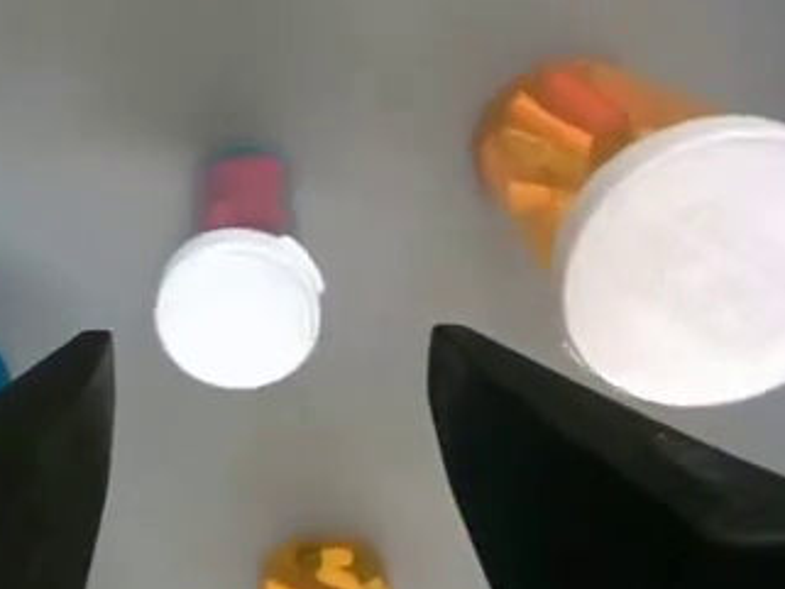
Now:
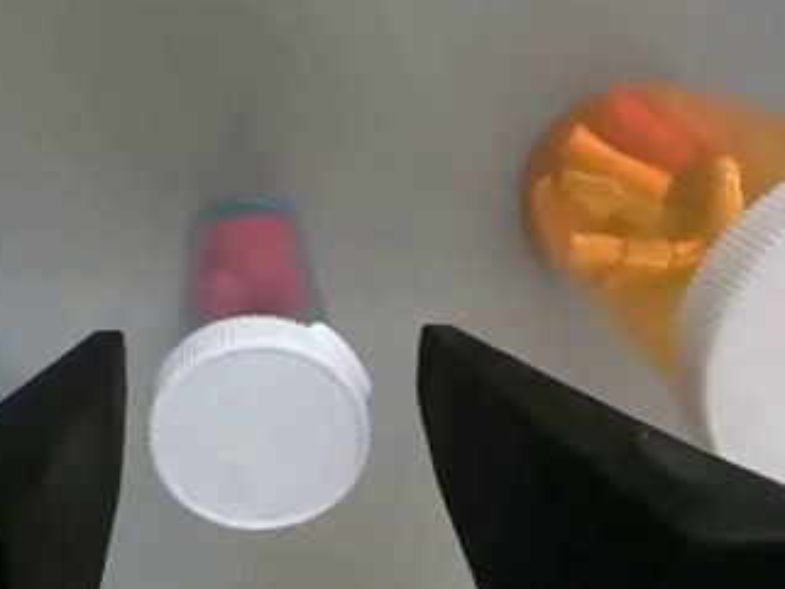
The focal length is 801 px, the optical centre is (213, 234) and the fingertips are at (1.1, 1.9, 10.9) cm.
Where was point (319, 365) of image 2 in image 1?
[283, 266]
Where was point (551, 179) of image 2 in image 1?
[495, 134]
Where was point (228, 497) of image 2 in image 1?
[213, 366]
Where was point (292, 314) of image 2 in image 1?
[269, 228]
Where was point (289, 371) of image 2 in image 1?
[261, 269]
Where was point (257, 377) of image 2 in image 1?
[237, 273]
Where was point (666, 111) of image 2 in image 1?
[594, 85]
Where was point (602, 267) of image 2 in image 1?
[534, 209]
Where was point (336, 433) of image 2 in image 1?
[293, 318]
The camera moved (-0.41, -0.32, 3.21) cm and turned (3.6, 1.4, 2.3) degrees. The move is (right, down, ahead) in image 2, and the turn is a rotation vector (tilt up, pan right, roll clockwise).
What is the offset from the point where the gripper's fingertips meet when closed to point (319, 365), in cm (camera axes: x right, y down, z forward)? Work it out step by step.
Match in image 1: (283, 266)
Lens distortion: small
With the camera's turn undone = (283, 266) rotated by (-3.6, -1.4, -2.3) degrees = (266, 314)
Shift in x = 266 - 319 = -53 px
Pixels from centre = 266 - 213 = 53 px
Depth = (focal length * move right - pixels from centre * move ahead) / shift = (801 * (-0.41) - 53 * 3.21) / (-53) = (-328.41 - 170.13) / (-53) = -498.54 / (-53) = 9.4 cm
Right of the camera = (x - centre x) * depth / focal length = (319 - 213) * 9.4 / 801 = 1.2 cm
Down from the camera = (y - centre y) * depth / focal length = (365 - 234) * 9.4 / 801 = 1.5 cm
From the fingertips = (right, down, depth) - fingertips = (1.2, 1.5, 9.4) - (1.1, 1.9, 10.9) = (0.1, -0.4, -1.5) cm
Between the fingers? yes
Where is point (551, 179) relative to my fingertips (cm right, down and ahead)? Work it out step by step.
Match in image 1: (495, 134)
Lens distortion: small
With the camera's turn undone = (495, 134) rotated by (-3.6, -1.4, -2.3) degrees = (468, 175)
Shift in x = 468 - 551 = -83 px
Pixels from centre = 468 - 213 = 255 px
Depth = (focal length * move right - pixels from centre * move ahead) / shift = (801 * (-0.41) - 255 * 3.21) / (-83) = (-328.41 - 818.55) / (-83) = -1146.96 / (-83) = 13.8 cm
Right of the camera = (x - centre x) * depth / focal length = (551 - 213) * 13.8 / 801 = 5.8 cm
Down from the camera = (y - centre y) * depth / focal length = (179 - 234) * 13.8 / 801 = -0.9 cm
From the fingertips = (right, down, depth) - fingertips = (5.8, -0.9, 13.8) - (1.1, 1.9, 10.9) = (4.7, -2.8, 2.9) cm
Between the fingers? no
